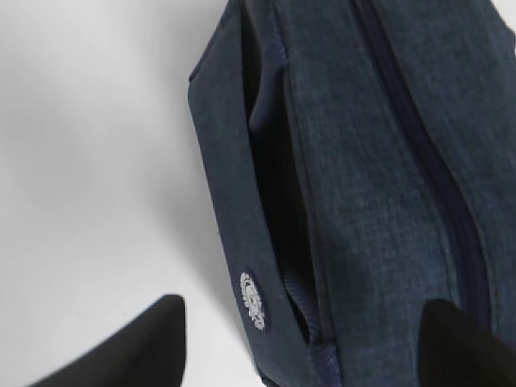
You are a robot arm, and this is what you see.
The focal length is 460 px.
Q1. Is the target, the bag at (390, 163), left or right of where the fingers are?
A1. right

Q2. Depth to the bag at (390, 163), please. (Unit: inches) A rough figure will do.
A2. approximately 5 in

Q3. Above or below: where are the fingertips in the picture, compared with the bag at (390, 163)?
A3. below

